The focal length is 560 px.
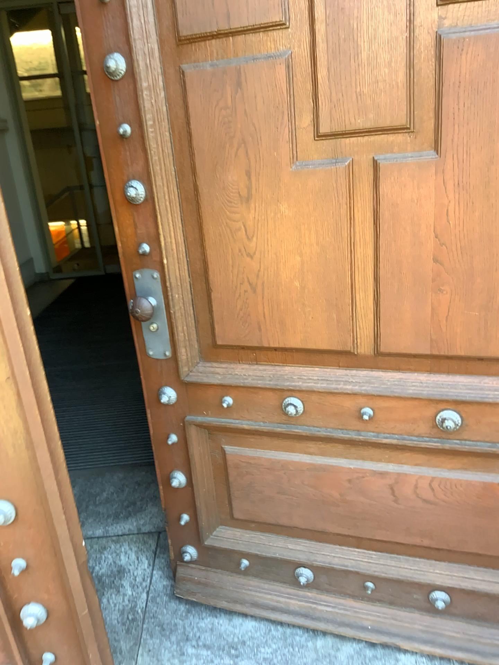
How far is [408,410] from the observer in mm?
1431

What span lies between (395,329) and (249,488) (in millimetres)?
695

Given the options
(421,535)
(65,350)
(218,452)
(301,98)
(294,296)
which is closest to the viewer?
(301,98)

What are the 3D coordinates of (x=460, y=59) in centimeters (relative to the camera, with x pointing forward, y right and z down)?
(114, 43, -54)

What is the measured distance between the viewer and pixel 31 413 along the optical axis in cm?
112

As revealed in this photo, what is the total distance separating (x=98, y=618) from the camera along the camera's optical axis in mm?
1344

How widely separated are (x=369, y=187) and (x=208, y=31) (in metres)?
0.52

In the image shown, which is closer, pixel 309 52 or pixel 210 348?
pixel 309 52

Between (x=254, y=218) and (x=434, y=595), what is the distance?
119 cm

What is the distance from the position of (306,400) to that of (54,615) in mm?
805

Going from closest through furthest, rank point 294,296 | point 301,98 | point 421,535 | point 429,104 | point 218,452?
point 429,104
point 301,98
point 294,296
point 421,535
point 218,452

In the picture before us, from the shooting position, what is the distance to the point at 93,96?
142 centimetres

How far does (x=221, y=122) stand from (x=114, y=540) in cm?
168

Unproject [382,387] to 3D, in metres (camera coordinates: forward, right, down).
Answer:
(1.44, 0.35, 0.16)

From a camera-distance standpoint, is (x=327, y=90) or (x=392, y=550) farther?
(x=392, y=550)

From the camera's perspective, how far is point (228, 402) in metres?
1.63

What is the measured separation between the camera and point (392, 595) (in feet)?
5.43

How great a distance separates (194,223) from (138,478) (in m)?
1.57

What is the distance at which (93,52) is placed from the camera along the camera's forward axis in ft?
4.55

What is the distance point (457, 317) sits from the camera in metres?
1.32

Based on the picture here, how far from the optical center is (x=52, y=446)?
1154 mm

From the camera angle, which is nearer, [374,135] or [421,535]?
[374,135]

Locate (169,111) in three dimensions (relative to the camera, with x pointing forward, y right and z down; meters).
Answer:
(1.39, -0.20, -0.53)
